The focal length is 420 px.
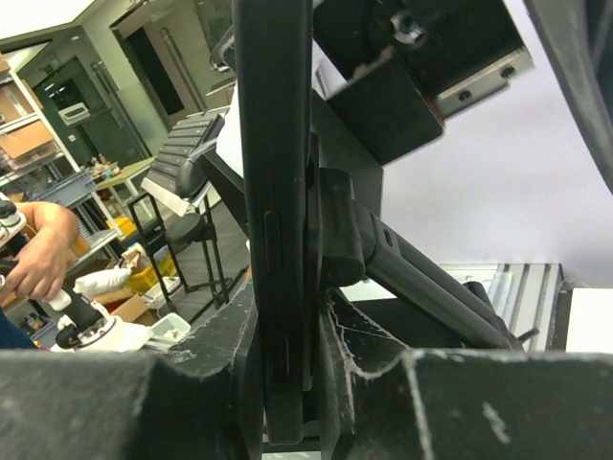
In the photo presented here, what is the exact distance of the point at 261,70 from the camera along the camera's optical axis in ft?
0.239

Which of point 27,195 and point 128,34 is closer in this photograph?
point 27,195

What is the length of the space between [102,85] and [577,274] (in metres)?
5.779

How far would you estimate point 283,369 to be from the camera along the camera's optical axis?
111 millimetres

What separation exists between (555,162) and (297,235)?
59.8 cm

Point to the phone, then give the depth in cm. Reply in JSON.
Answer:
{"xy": [274, 193], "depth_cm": 8.5}

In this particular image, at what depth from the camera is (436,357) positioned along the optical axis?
3.5 cm

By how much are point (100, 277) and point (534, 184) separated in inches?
103.23

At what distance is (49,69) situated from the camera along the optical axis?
495.5cm

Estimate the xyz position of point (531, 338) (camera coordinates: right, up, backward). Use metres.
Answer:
(0.296, -0.144, -0.551)

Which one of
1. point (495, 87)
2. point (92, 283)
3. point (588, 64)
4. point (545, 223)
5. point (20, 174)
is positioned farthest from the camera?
point (20, 174)

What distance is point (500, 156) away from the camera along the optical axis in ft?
1.987

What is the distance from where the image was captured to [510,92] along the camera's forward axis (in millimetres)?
551

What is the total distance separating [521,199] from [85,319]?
846 millimetres

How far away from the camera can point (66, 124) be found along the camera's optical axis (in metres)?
5.100

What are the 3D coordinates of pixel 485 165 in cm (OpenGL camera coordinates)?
(26.7, 9.7, -62.5)

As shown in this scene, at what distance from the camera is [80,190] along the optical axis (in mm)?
3077

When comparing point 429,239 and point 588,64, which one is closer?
point 588,64
